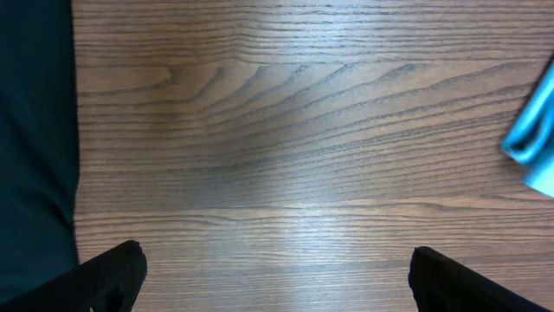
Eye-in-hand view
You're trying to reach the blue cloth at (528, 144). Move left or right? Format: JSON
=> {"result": "right"}
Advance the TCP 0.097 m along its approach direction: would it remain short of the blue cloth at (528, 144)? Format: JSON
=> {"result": true}
